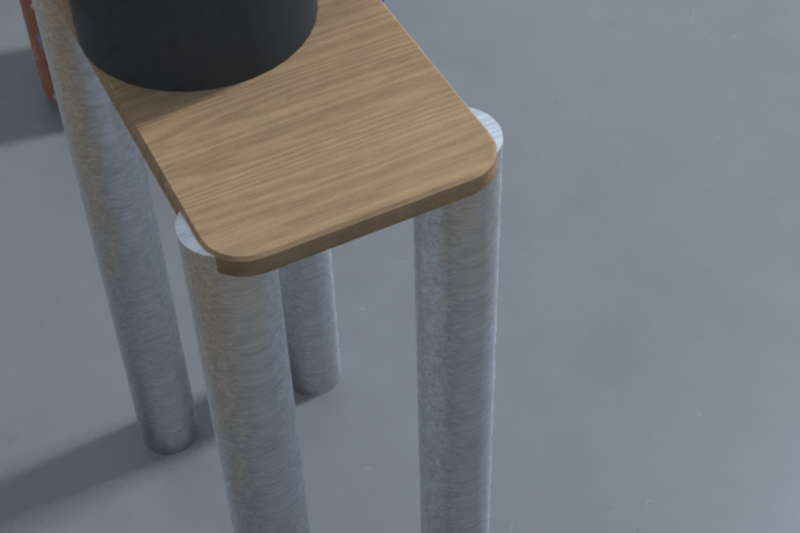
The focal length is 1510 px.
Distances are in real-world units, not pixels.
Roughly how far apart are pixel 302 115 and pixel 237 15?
0.112 feet

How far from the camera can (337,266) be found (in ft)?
2.501

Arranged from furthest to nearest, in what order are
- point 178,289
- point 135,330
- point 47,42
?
point 178,289 > point 135,330 > point 47,42

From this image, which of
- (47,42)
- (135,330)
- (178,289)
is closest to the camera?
(47,42)

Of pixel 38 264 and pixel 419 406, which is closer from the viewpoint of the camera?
pixel 419 406

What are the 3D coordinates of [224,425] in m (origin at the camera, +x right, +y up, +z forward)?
(-0.054, -0.049, 0.462)

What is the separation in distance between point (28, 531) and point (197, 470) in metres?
0.077

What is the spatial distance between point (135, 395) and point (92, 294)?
0.362 ft

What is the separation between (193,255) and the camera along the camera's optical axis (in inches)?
15.98

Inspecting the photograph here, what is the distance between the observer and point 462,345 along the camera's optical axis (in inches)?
18.95

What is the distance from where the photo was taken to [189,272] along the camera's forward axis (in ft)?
1.360

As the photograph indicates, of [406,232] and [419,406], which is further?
[406,232]

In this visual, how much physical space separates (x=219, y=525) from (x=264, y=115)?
273mm

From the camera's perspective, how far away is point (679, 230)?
0.773 meters

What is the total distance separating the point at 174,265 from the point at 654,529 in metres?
0.276

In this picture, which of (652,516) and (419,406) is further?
(652,516)

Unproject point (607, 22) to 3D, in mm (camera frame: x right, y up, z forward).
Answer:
(122, 143, 889)

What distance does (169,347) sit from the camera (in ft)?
2.089

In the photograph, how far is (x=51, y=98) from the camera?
0.844 meters

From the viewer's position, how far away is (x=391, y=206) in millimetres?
414

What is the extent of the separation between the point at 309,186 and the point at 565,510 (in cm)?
29.0

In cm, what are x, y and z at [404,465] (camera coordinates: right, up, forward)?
(0.2, -8.9, 67.9)

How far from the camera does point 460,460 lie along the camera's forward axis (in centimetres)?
52.8
